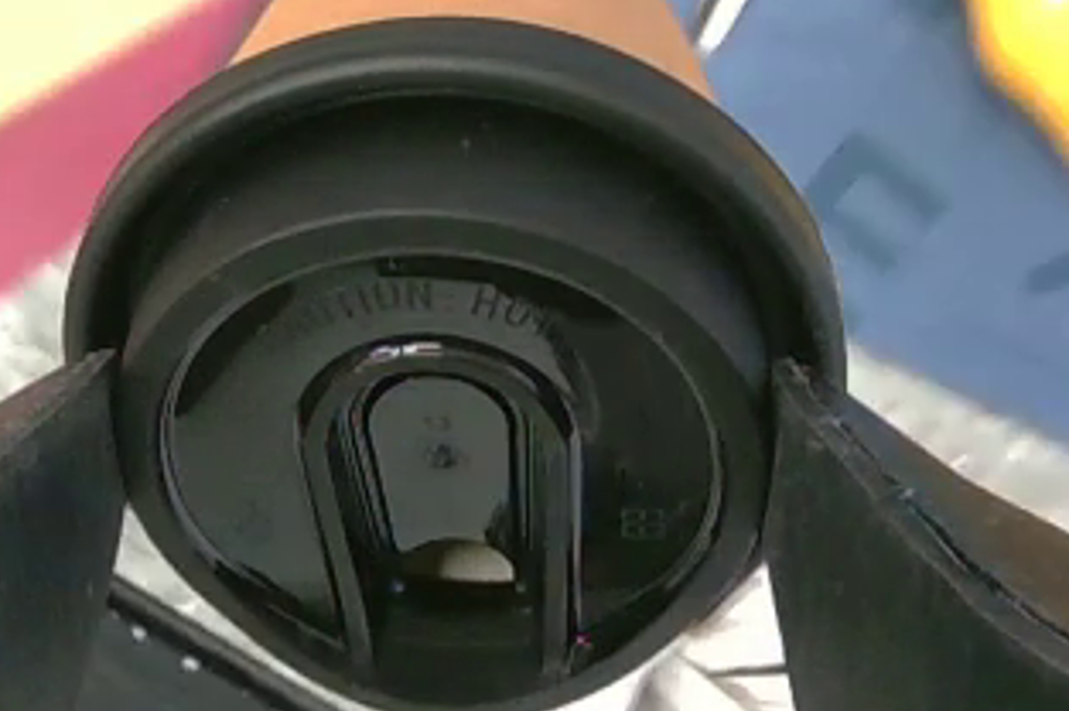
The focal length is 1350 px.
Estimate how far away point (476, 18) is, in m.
0.133
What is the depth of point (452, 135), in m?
0.129
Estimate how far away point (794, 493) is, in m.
0.131
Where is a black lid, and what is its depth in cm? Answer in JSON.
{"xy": [449, 295], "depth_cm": 13.1}
